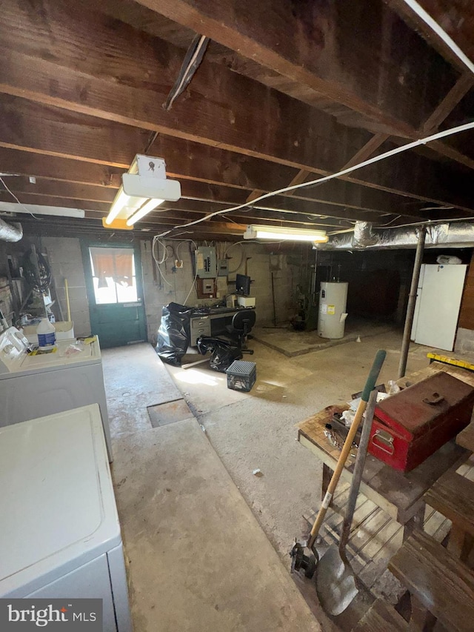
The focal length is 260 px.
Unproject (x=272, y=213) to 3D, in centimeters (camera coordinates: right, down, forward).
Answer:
(37, -108, 271)

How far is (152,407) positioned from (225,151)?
2.66 m

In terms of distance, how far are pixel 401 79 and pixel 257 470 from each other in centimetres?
244

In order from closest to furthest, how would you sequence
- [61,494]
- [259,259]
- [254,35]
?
[254,35] → [61,494] → [259,259]

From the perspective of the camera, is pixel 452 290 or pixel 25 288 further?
pixel 452 290

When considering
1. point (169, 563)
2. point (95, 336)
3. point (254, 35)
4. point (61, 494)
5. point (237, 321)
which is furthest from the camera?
point (237, 321)

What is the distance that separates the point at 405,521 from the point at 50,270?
199 inches

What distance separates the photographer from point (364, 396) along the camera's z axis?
1229 millimetres

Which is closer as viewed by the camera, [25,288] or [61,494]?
[61,494]

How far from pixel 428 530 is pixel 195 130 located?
2.57 meters

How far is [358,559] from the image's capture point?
4.70ft

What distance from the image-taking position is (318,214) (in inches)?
94.2

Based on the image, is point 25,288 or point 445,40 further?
point 25,288

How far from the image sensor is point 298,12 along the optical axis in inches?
23.1

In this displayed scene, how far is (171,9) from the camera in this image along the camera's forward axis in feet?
1.54

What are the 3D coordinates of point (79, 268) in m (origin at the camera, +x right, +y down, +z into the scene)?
(-2.68, -0.81, 4.35)

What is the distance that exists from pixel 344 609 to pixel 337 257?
7501 mm

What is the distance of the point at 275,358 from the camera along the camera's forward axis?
14.8 feet

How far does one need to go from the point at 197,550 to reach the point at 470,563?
1.32m

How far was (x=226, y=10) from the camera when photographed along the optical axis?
19.7 inches

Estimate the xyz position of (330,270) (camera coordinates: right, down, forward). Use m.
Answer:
(2.71, -1.31, 7.39)

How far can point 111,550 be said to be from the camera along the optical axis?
722 millimetres

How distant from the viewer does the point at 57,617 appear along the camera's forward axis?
651 millimetres
